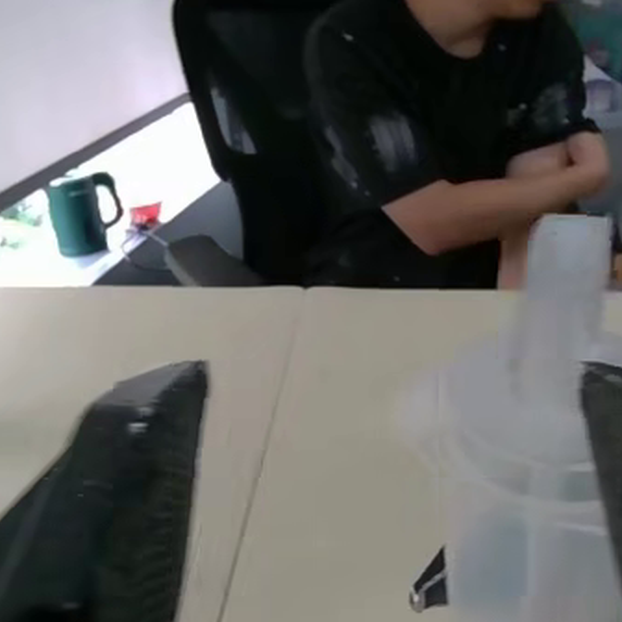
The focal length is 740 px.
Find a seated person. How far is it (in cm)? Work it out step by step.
Location: (469, 89)
Edge pixels: (308, 87), (584, 87)
Size in the image = 584 − 308 = 276 px
True size ≈ 36.6 cm
Depth = focal length × true size ÷ size in the image = 740 × 36.6 ÷ 276 = 98.1 cm
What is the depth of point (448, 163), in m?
0.948
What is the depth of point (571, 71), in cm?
95.8
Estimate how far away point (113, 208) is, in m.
1.600
